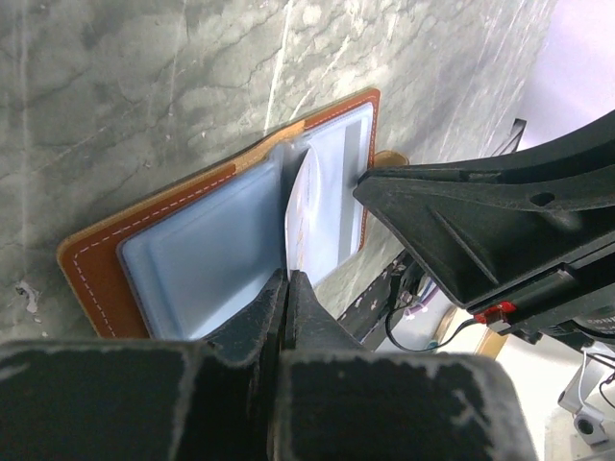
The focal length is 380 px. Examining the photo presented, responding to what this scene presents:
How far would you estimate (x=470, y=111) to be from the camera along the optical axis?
0.331 metres

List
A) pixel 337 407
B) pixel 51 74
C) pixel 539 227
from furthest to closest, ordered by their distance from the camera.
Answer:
pixel 539 227, pixel 51 74, pixel 337 407

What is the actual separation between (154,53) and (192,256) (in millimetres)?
59

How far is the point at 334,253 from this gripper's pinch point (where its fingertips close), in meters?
0.065

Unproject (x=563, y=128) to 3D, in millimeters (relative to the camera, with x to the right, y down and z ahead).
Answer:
(366, -149, 530)

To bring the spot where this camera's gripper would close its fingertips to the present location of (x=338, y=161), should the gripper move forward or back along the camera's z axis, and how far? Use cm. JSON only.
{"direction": "forward", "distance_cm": 2.9}

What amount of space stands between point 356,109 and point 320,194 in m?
0.044

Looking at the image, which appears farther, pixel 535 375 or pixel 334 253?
pixel 535 375

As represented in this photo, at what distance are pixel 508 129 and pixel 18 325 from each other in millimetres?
556

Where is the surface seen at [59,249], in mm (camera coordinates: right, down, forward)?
(-63, 4, 96)

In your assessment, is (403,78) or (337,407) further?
(403,78)

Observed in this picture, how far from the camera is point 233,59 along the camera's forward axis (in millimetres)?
116

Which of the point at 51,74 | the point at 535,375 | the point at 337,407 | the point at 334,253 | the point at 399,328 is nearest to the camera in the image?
the point at 337,407

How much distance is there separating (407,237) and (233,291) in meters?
0.093

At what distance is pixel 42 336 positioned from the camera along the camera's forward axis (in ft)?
0.342

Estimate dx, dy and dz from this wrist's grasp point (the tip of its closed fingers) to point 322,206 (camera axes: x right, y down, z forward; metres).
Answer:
(0.006, -0.031, 0.033)

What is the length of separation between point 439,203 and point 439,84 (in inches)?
4.78

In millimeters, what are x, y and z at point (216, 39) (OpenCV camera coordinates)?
(-26, -56, 109)

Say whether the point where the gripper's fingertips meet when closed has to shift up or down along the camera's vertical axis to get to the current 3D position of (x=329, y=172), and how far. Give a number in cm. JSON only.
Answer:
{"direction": "up", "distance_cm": 4.7}

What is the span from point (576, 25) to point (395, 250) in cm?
39.5

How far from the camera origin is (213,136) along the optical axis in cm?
12.3

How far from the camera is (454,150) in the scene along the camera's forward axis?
0.340 metres

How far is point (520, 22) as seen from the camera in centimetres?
34.2

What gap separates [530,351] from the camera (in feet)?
2.744

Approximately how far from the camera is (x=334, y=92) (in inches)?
6.46

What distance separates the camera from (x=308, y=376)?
3.2cm

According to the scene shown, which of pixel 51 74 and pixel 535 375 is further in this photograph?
pixel 535 375
